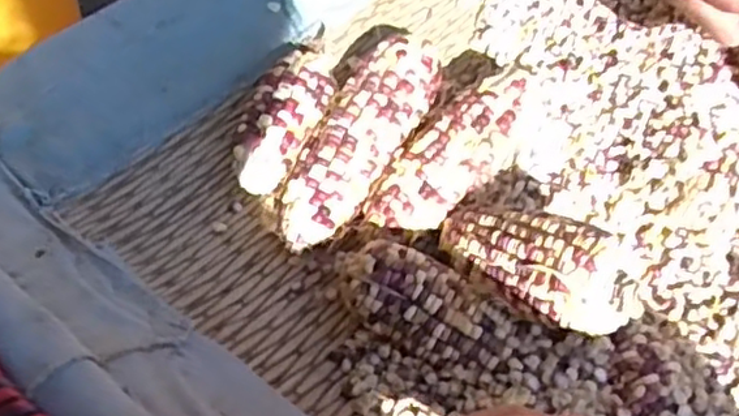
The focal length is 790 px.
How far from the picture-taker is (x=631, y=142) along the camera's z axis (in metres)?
0.496

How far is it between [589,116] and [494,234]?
141mm

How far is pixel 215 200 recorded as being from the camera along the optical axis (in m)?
0.476

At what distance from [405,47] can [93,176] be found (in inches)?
8.05

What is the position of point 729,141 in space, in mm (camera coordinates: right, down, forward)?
(211, -39, 473)

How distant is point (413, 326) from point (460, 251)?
0.052 meters

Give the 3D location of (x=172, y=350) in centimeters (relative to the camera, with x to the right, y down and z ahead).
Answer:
(-9.8, 7.1, 38.7)

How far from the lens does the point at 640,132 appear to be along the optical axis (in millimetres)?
496

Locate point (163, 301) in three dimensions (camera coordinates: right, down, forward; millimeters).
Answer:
(-110, 50, 416)

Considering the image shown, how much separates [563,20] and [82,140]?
1.085 ft

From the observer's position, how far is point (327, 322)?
1.467 feet

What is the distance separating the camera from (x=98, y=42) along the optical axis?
49.4 centimetres

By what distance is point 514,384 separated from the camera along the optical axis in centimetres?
39.6

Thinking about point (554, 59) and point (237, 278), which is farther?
point (554, 59)

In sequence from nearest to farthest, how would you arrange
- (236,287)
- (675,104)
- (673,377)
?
1. (673,377)
2. (236,287)
3. (675,104)

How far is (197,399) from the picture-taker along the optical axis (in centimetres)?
36.5

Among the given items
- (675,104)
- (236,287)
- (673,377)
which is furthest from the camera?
(675,104)

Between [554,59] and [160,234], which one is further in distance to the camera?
[554,59]

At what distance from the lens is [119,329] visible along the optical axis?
382 millimetres

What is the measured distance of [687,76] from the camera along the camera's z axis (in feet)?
1.630

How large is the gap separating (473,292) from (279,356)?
109 millimetres

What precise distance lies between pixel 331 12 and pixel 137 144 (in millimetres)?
169

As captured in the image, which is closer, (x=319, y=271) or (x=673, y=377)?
(x=673, y=377)
